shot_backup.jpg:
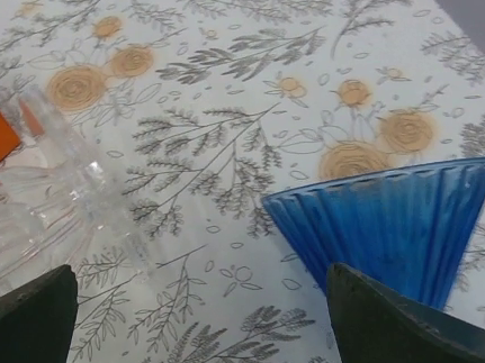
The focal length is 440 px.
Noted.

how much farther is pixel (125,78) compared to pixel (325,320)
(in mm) Approx. 78 mm
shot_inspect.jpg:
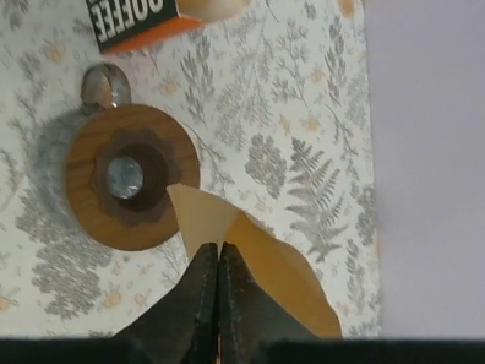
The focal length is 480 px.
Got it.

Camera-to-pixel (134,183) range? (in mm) Approx. 347 mm
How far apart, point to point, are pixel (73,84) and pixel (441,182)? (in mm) Approx. 426 mm
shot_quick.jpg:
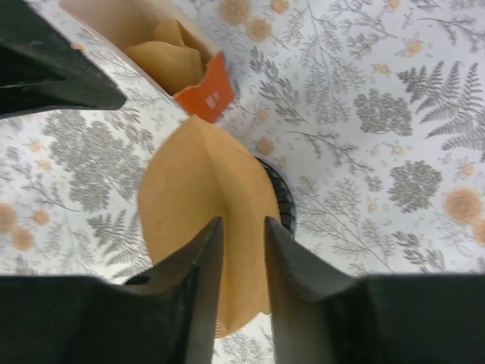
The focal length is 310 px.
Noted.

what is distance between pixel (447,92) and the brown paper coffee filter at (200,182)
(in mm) Approx. 333 mm
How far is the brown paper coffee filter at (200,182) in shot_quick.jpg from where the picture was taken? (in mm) Approx. 171 mm
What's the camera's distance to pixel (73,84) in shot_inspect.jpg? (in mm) Approx. 401 mm
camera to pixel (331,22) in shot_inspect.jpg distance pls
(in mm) Approx. 589 mm
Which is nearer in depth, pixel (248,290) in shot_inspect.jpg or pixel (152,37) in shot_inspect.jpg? Pixel (248,290) in shot_inspect.jpg
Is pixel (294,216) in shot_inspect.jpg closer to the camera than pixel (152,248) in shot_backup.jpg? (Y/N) N
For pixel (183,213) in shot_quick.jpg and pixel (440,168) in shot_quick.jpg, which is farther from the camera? Pixel (440,168) in shot_quick.jpg
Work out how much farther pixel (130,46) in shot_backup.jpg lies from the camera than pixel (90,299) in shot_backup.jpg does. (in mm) Approx. 88 mm
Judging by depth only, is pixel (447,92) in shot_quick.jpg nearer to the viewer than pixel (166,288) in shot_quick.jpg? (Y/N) N
